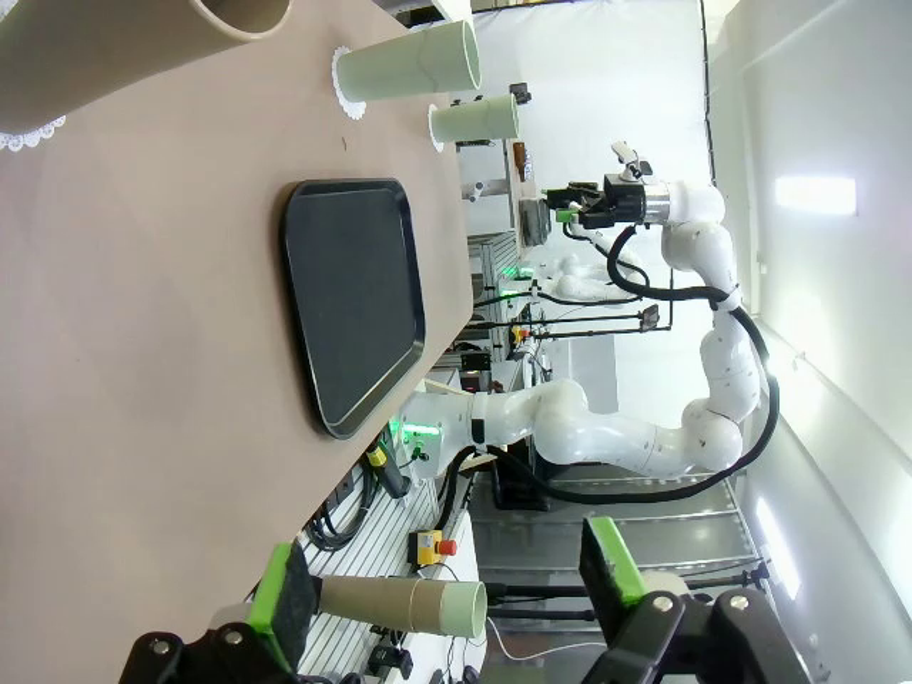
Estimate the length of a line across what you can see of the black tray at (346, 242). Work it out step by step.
True span ≈ 26.3 cm
Opposite edges: (338, 179), (371, 409)
Span in the image = √((371 − 338)² + (409 − 179)²) = 232 px
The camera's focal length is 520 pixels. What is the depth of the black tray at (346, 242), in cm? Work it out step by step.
Depth = focal length × true span ÷ span in the image = 520 × 26.3 ÷ 232 = 58.9 cm
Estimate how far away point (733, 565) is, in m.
3.223
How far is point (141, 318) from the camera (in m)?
0.280
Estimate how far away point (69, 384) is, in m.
0.224
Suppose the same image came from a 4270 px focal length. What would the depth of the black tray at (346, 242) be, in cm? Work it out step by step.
Depth = focal length × true span ÷ span in the image = 4270 × 26.3 ÷ 232 = 484.1 cm
